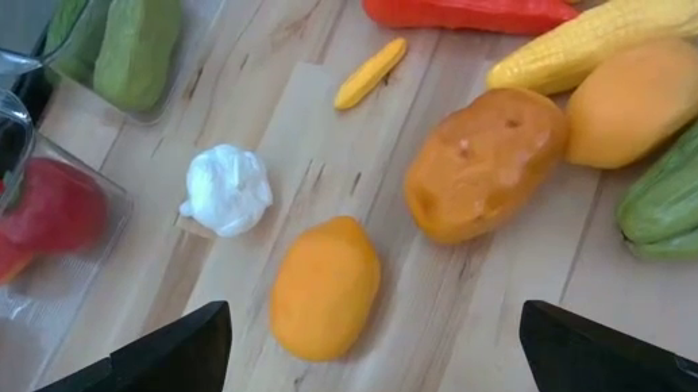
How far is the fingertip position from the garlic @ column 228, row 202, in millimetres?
approximately 180 mm
